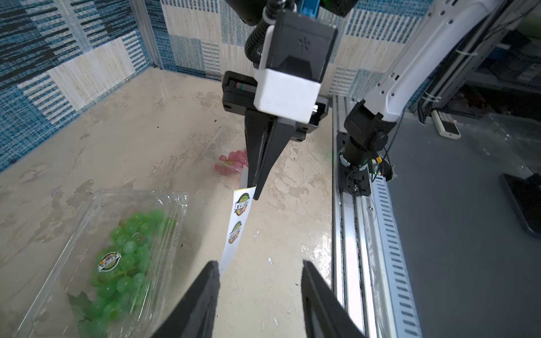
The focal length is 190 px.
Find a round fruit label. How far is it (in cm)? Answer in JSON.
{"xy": [110, 261], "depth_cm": 26.6}
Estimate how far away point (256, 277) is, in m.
0.315
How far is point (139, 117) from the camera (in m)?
0.547
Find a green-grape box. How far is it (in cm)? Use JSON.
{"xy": [102, 293], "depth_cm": 25.0}
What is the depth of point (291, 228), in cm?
37.5
